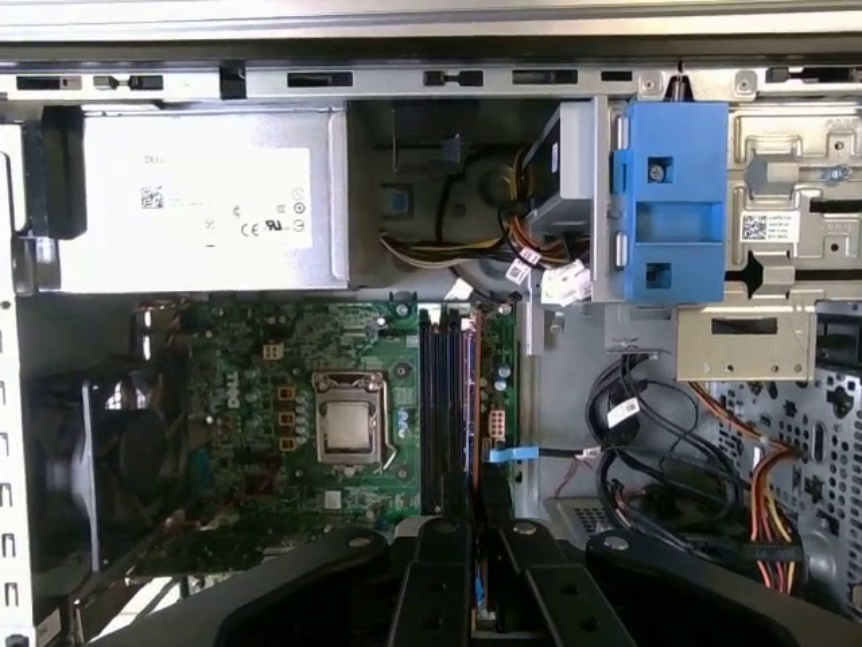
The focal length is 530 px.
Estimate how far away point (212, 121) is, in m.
0.23
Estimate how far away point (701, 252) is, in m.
0.22
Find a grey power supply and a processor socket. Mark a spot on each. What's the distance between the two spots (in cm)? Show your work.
Grey power supply: pixel (189, 202), depth ≈ 23.1 cm
Processor socket: pixel (348, 425), depth ≈ 37.9 cm
Difference across the image ≈ 13.2 cm
Depth difference = 37.9 − 23.1 = 14.8 cm
Total distance = √(difference across the image² + depth difference²) = √(13.2² + 14.8²) = 19.8 cm
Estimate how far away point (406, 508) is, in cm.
39.0
